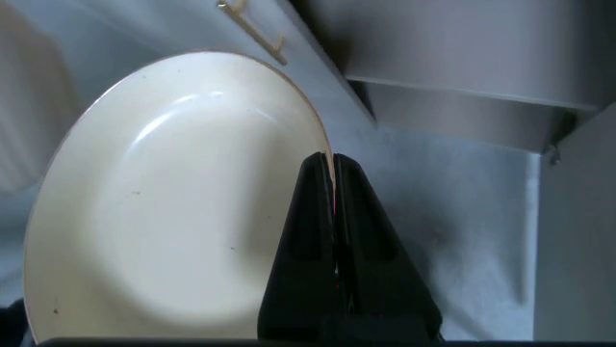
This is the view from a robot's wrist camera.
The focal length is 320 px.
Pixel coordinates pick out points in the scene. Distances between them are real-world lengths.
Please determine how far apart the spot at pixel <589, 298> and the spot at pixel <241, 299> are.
Approx. 46.1 centimetres

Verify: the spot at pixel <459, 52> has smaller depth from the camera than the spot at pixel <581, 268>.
No

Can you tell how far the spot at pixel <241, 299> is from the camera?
Approx. 15.3 centimetres

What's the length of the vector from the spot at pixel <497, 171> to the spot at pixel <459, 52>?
Approx. 42.2 centimetres

